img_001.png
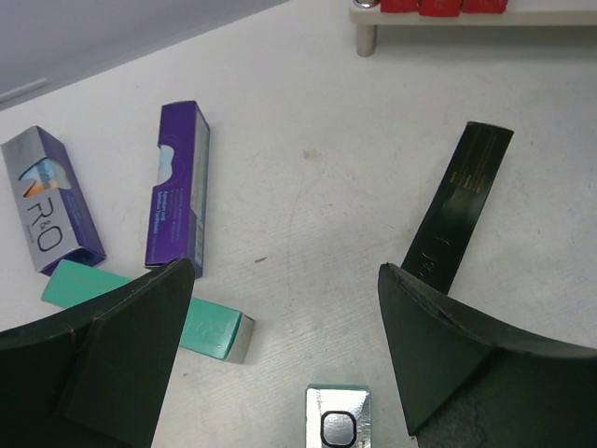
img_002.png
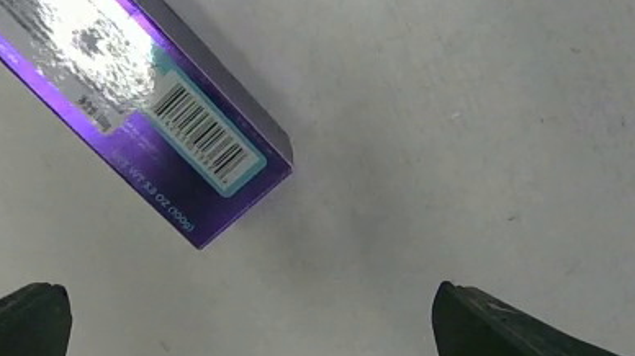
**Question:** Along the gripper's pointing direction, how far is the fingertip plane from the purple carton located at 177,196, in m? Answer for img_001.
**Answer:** Roughly 0.160 m ahead of the tips.

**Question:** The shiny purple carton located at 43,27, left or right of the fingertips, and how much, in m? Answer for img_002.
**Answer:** Best guess: 0.065 m to the left.

